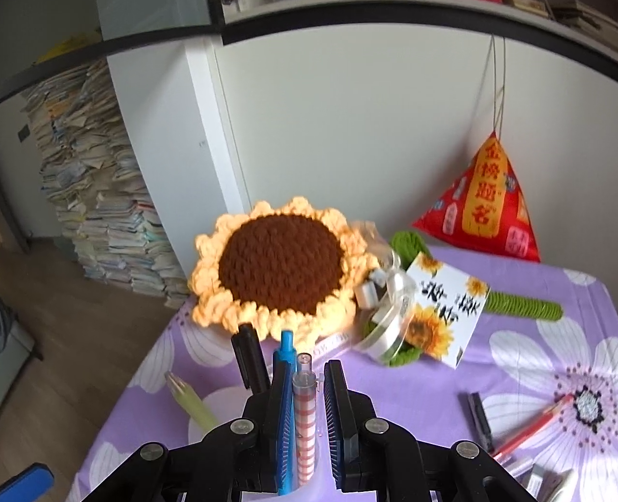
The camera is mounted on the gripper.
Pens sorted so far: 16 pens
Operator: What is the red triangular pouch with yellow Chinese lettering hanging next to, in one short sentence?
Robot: It is hanging next to the white wall.
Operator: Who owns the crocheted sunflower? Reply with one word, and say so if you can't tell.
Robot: Unknown
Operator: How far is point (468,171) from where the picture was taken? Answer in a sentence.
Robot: Relative to the camera, point (468,171) sits at a depth of 16.9 inches.
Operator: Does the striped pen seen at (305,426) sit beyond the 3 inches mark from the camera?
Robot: yes
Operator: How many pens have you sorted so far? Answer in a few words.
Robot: 16 pens
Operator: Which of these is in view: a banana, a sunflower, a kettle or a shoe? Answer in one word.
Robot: Sunflower
